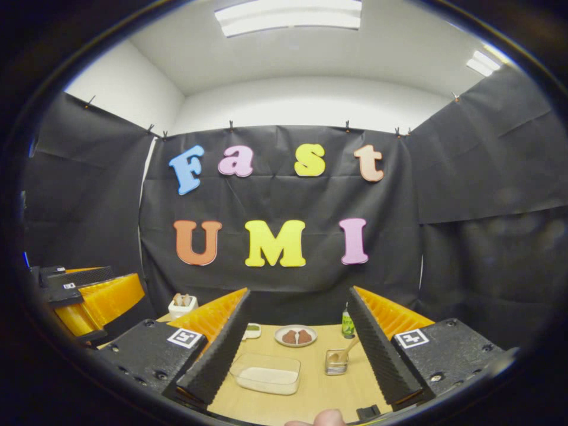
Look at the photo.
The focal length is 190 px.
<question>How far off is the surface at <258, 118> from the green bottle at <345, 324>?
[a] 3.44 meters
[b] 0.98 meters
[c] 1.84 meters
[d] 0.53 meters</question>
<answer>c</answer>
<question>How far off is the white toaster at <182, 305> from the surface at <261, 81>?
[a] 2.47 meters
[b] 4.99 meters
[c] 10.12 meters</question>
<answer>a</answer>
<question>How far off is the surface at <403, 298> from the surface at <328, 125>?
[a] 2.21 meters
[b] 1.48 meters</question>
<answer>b</answer>
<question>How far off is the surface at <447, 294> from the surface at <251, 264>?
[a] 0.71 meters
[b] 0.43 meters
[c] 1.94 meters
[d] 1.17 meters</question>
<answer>d</answer>
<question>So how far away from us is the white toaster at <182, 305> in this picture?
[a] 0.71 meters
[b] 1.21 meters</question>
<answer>a</answer>
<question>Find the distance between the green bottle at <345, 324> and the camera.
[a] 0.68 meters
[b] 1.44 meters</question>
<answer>a</answer>
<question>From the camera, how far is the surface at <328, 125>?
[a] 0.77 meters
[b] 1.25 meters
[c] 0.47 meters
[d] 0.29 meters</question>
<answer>b</answer>
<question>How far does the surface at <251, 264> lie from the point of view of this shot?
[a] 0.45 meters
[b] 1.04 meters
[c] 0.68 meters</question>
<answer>b</answer>
